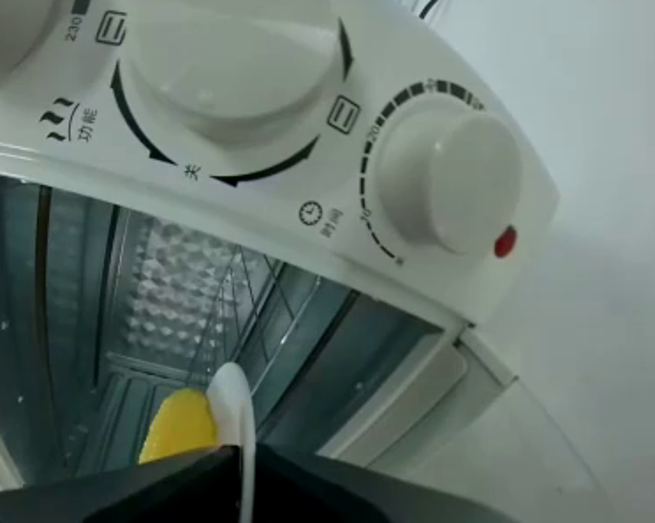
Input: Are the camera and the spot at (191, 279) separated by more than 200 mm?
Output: yes
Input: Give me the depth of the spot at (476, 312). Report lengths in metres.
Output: 0.123 m
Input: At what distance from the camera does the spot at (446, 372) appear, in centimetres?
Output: 13.4 cm
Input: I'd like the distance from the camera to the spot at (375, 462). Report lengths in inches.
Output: 6.1 in
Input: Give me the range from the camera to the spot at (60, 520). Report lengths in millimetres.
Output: 18 mm
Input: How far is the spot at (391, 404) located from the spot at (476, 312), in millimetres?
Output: 67 mm
